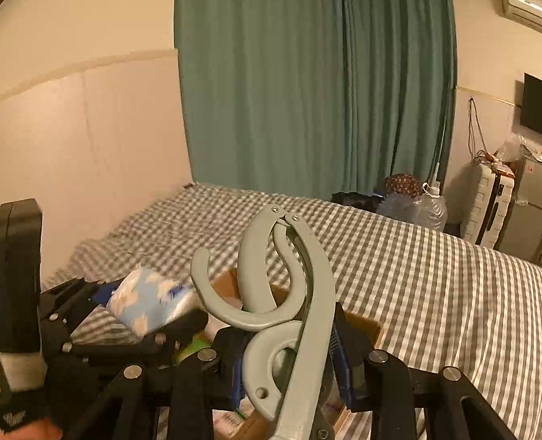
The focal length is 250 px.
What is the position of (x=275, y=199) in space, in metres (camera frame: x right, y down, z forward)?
(0.012, -0.058, 0.696)

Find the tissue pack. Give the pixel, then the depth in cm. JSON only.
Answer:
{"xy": [150, 299], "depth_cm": 15.7}

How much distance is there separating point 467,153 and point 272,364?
2.123 m

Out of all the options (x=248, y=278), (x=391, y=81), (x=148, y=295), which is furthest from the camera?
(x=391, y=81)

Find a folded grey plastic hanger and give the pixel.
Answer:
(293,319)

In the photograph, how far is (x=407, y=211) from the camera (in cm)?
143.5

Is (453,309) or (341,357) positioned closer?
(341,357)

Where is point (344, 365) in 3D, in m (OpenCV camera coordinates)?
(0.024, 0.048, 0.071)

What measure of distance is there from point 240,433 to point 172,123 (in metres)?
0.818

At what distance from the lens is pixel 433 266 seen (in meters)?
0.386

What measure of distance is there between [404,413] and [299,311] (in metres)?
0.060

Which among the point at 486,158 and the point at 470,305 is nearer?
the point at 470,305

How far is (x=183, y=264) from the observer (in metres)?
0.491

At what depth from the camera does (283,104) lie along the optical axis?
1.269 m

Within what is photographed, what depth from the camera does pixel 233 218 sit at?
2.057ft

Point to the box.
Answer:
[367,328]

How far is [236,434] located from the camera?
0.208 metres

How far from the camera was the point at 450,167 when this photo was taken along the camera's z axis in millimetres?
1602

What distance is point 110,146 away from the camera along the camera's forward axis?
57.5cm

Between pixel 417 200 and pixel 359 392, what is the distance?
1533 mm
